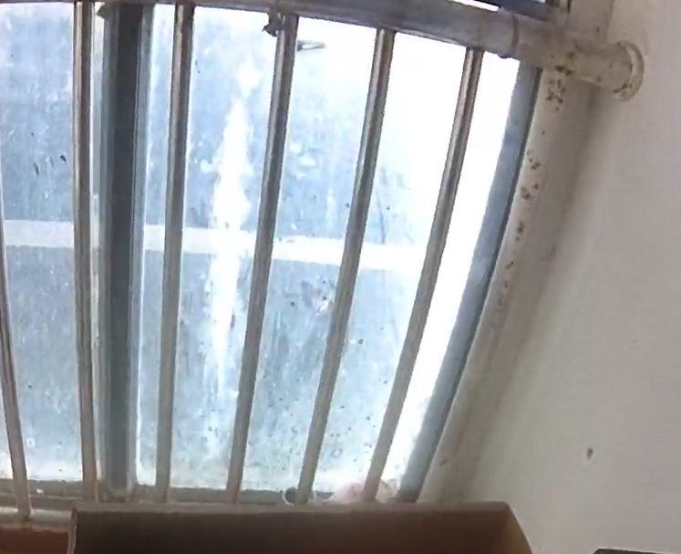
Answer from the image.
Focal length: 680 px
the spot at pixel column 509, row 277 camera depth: 41.3 in
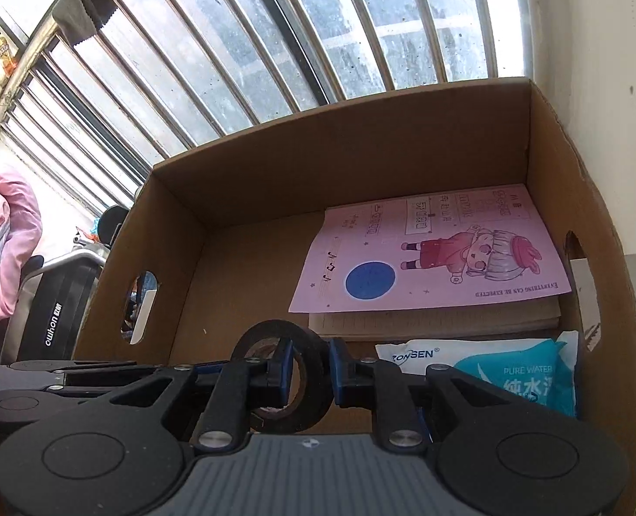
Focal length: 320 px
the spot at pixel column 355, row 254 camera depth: 9.9 in
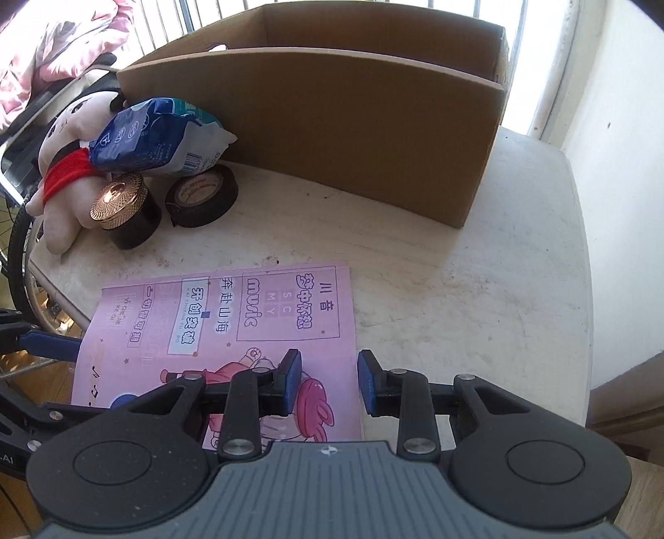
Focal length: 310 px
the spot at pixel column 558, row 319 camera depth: 6.7 in
